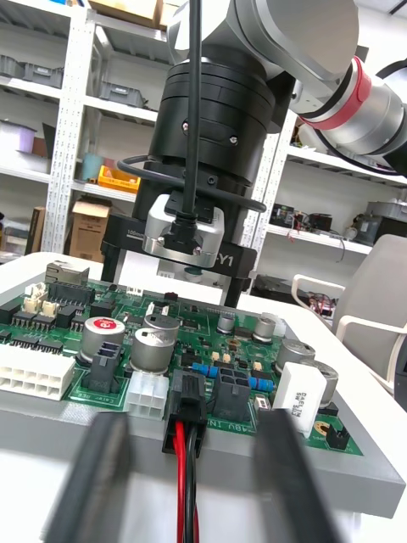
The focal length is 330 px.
- For this image, determine the depth of the white connector block seen at (x=35, y=374). A rough figure will do.
- 120 mm
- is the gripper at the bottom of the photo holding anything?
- no, nothing is clearly held between its fingers
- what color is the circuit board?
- green
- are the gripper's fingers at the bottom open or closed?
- the fingers are open, with a gap between them.
